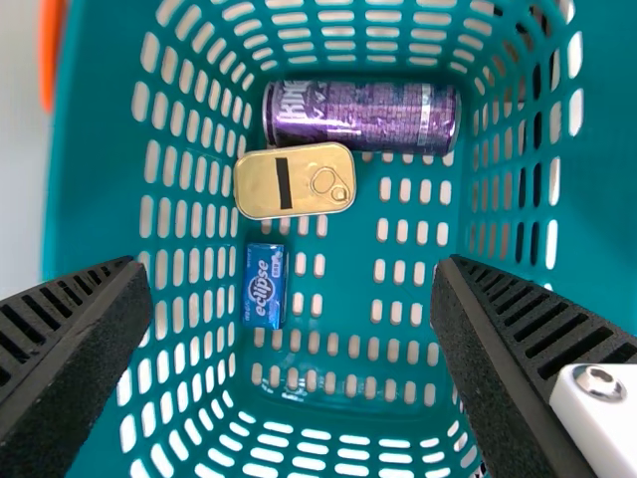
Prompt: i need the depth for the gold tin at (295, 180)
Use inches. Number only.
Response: 12.5

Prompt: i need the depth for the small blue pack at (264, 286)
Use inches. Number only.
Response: 13.7

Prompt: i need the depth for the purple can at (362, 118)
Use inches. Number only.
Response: 11.9

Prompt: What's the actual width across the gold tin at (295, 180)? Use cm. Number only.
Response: 5.6

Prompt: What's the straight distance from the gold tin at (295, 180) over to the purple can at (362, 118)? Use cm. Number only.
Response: 7.3

